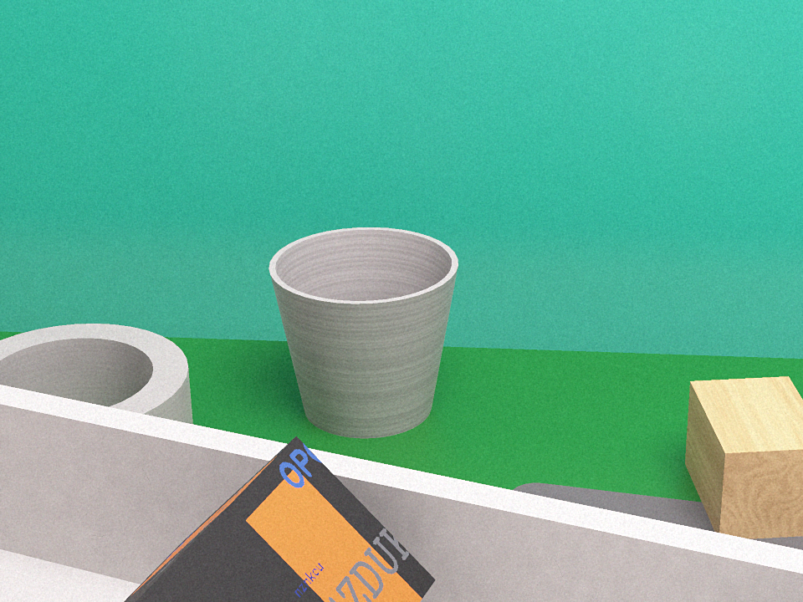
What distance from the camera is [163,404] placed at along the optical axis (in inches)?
28.38

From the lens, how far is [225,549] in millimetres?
522

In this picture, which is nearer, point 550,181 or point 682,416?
point 682,416

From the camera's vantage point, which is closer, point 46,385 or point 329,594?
point 329,594

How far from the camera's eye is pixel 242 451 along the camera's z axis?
0.626 metres

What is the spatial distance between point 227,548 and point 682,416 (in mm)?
336

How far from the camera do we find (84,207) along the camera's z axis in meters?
0.973

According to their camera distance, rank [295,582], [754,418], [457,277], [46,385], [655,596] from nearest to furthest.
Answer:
[295,582] < [655,596] < [754,418] < [46,385] < [457,277]

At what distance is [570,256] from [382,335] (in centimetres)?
22.9

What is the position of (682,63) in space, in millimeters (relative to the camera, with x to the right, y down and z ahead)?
(152, -129, 896)

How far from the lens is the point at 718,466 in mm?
694

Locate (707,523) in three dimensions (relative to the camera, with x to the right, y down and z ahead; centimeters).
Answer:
(13.2, 9.6, 71.2)

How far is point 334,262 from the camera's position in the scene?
2.688 ft

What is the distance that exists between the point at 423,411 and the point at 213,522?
27.8 centimetres

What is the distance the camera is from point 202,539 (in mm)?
519

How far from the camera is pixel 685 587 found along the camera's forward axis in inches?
22.37
